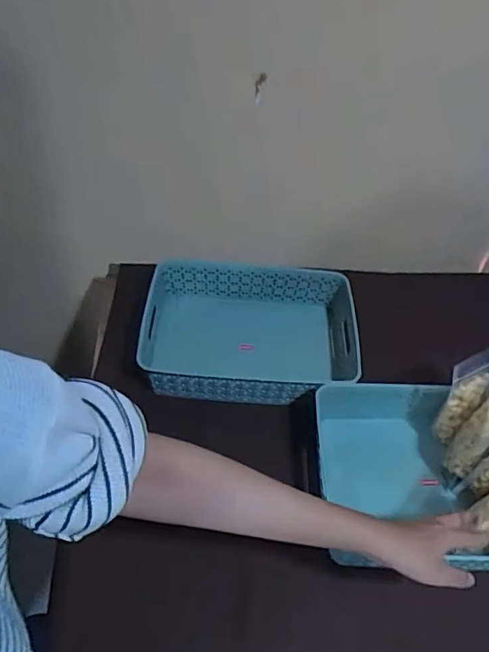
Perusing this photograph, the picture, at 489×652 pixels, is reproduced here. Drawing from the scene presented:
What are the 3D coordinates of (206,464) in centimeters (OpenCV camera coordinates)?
(-3.2, 11.6, 43.7)

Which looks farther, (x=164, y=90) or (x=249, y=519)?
(x=164, y=90)

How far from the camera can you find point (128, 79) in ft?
2.293

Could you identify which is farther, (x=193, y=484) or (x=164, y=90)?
(x=164, y=90)

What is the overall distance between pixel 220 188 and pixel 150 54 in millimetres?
336

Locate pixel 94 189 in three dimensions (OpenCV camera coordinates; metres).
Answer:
(-0.277, -0.253, 0.975)

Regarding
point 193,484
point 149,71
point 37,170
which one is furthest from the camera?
point 37,170

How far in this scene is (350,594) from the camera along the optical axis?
31.24 inches

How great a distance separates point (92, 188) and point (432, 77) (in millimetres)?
624

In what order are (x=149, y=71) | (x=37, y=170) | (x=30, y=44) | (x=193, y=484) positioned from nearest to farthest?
(x=193, y=484) → (x=149, y=71) → (x=30, y=44) → (x=37, y=170)

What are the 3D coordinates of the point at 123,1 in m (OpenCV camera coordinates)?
(-0.128, -0.344, 0.556)

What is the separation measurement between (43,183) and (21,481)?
0.815 metres

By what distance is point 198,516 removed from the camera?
439mm

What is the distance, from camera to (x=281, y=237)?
1053 millimetres

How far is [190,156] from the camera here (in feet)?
2.811

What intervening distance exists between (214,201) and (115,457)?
705 millimetres

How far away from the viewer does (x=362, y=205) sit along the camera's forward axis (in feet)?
3.069

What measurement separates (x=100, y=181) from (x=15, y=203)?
217mm

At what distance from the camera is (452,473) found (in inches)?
27.75

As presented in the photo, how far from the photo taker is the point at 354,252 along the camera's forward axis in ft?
3.470

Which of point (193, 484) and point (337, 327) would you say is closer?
point (193, 484)

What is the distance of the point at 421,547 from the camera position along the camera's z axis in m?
0.478

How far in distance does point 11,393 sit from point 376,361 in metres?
0.871
